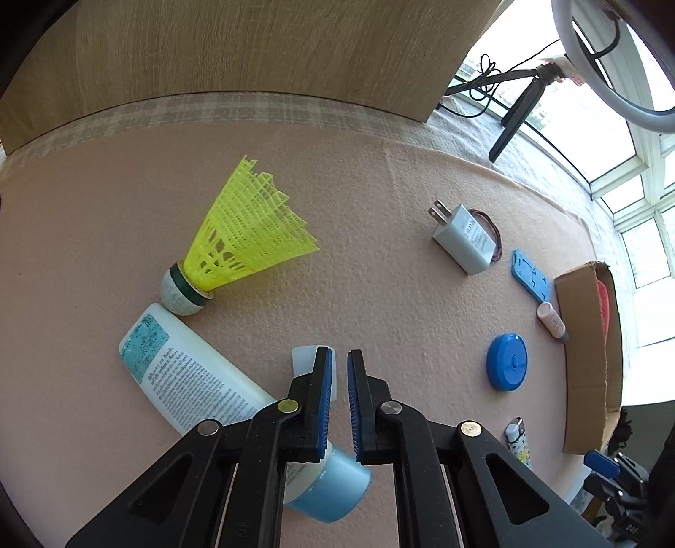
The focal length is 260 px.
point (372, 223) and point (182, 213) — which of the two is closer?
point (182, 213)

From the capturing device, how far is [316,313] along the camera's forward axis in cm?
14.8

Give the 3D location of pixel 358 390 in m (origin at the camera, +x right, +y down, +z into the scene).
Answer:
(0.007, 0.037, 0.089)

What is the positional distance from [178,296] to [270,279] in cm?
5.4

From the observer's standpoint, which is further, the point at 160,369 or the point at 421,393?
the point at 421,393

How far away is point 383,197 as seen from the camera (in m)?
0.188

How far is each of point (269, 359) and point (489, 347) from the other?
170mm

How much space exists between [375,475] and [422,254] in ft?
0.517

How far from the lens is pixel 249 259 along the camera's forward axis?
0.366ft

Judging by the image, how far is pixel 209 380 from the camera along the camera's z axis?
9.8 cm

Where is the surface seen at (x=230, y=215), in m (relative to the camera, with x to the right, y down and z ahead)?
(-0.046, -0.030, 0.100)

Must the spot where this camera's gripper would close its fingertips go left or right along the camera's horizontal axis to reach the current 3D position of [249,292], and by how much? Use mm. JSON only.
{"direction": "left", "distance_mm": 49}

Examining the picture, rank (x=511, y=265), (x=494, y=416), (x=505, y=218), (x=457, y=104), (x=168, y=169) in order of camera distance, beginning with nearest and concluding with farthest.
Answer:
(x=168, y=169)
(x=494, y=416)
(x=511, y=265)
(x=505, y=218)
(x=457, y=104)

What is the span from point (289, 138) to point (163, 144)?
0.332ft

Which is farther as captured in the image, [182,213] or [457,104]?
[457,104]

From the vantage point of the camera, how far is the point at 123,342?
93 mm

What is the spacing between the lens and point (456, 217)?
0.177m

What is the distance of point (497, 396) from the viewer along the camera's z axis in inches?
6.94

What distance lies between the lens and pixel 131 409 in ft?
0.318

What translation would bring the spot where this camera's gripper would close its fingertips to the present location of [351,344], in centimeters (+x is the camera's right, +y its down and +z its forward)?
(0.7, -0.2, 1.9)

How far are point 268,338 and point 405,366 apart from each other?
0.086m

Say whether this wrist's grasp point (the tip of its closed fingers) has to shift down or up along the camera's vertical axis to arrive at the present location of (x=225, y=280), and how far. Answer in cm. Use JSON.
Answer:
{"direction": "up", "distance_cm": 3.8}

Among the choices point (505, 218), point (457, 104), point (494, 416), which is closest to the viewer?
point (494, 416)

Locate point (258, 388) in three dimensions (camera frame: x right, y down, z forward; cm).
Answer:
(-3.7, 4.6, 10.8)

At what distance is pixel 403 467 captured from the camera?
2.13 inches

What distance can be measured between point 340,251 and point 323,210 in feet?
0.101

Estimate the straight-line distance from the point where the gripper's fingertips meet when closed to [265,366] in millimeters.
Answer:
40
